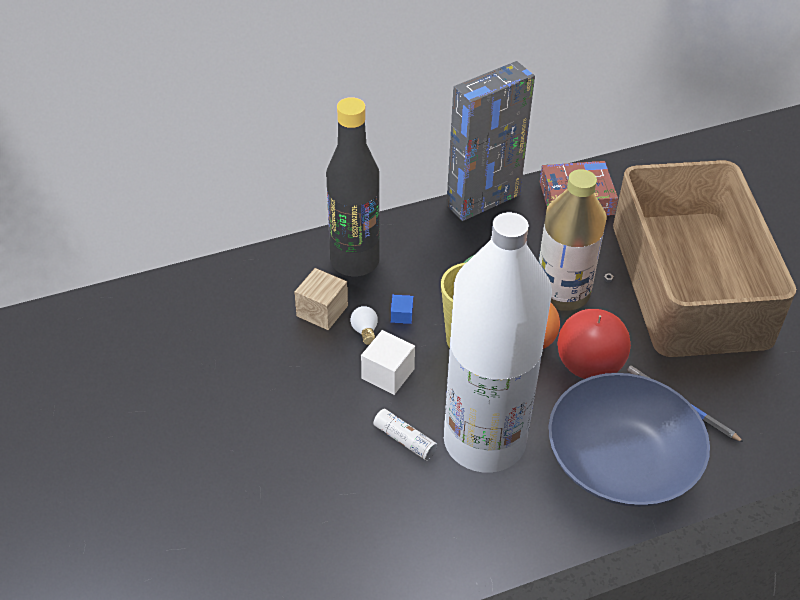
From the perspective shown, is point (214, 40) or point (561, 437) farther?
point (214, 40)

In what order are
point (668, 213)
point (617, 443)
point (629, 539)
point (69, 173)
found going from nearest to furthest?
point (629, 539)
point (617, 443)
point (668, 213)
point (69, 173)

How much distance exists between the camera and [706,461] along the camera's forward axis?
1.108m

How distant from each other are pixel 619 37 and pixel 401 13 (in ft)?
1.785

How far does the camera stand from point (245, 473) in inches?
44.84

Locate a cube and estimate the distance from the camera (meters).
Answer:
(321, 298), 1.246 meters

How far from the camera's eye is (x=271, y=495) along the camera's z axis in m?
1.122

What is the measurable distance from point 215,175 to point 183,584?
56.21 inches

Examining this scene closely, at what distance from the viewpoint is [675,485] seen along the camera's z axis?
1.117 meters

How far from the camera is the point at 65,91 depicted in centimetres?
255.3

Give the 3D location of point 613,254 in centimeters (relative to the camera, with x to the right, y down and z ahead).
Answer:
(26.2, -5.6, 135.9)

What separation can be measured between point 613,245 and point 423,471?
1.346ft

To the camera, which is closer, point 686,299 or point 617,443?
point 617,443

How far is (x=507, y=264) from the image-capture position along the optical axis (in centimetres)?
95.3

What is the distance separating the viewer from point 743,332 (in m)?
1.231

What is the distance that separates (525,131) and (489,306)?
0.442 m

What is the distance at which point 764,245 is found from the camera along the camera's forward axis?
1.270 m

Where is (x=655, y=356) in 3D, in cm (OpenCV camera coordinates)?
(28.8, 6.4, 125.1)
